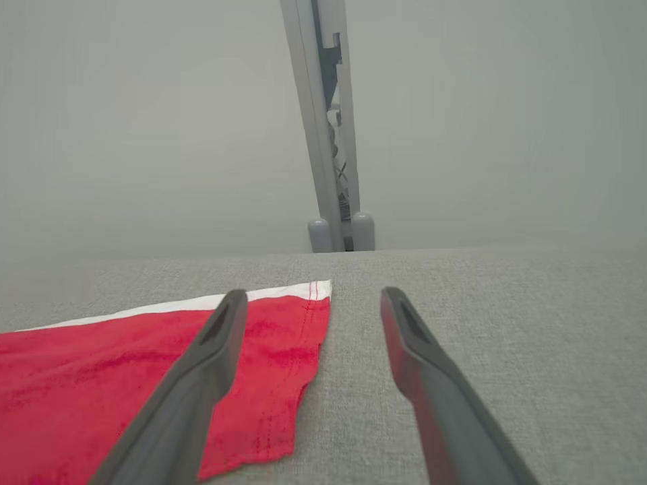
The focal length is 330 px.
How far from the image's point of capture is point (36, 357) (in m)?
0.223

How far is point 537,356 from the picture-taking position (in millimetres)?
216

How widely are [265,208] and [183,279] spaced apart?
0.279 m

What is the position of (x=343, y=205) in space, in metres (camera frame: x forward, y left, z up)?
(0.566, -0.033, 0.063)

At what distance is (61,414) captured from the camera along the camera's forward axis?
187 millimetres

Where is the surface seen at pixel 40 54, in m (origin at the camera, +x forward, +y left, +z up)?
(0.446, 0.409, 0.273)

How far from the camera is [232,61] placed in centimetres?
43.9

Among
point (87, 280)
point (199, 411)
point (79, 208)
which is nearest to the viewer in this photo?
point (199, 411)

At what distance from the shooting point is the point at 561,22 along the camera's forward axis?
0.382 m

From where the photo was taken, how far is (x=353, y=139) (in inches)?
19.52

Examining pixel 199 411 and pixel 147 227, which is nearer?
pixel 199 411

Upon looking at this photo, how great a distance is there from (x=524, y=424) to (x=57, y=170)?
0.727 metres

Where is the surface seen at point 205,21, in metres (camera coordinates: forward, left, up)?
(0.413, 0.151, 0.283)

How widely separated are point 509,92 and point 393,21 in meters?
0.175

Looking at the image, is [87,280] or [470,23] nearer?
[87,280]

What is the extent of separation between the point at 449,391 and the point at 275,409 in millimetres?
143

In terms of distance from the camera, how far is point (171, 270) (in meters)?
0.329

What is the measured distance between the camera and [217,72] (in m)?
0.449

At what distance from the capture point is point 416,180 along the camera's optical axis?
52.3 cm

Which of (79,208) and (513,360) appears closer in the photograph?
(513,360)

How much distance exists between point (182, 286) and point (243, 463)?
0.176m

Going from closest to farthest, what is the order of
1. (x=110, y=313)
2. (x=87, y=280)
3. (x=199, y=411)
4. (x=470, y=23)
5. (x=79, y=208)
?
(x=199, y=411) → (x=110, y=313) → (x=87, y=280) → (x=470, y=23) → (x=79, y=208)

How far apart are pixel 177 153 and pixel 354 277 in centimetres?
38.8
